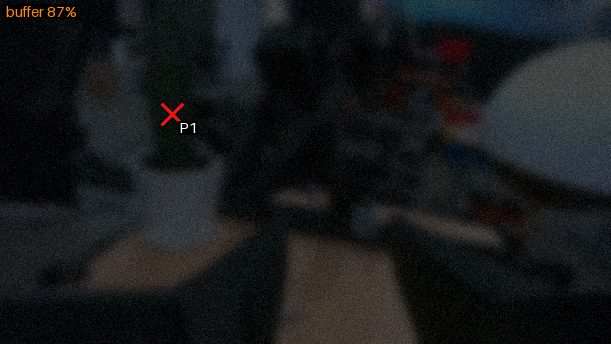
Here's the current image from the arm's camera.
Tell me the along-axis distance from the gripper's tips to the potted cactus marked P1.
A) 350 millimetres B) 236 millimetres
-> A
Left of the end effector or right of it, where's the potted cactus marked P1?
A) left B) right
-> A
